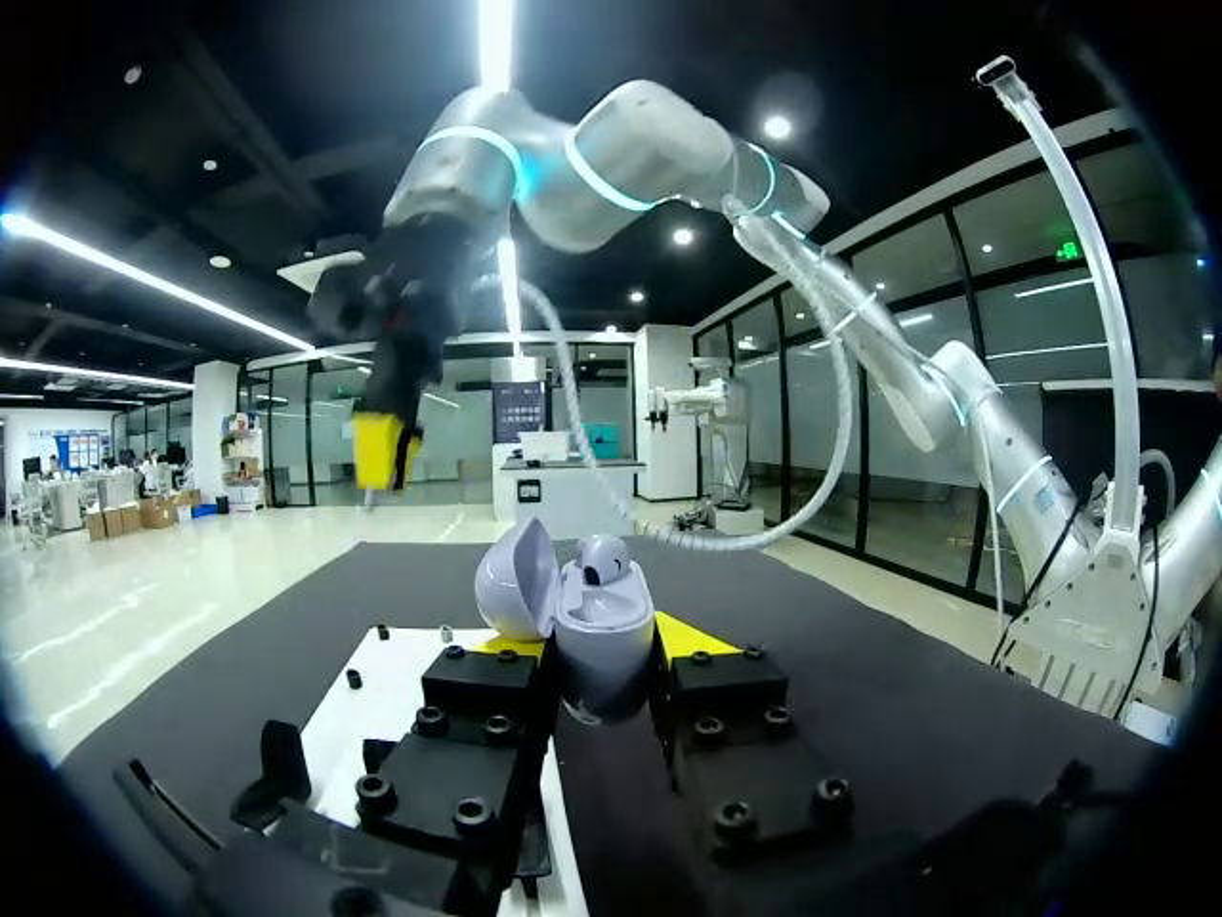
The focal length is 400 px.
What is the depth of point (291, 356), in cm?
432.6
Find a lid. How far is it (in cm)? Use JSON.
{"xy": [520, 568], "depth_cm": 9.5}
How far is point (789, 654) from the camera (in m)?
0.281
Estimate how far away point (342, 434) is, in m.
4.491
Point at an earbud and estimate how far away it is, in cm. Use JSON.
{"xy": [604, 553], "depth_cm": 10.8}
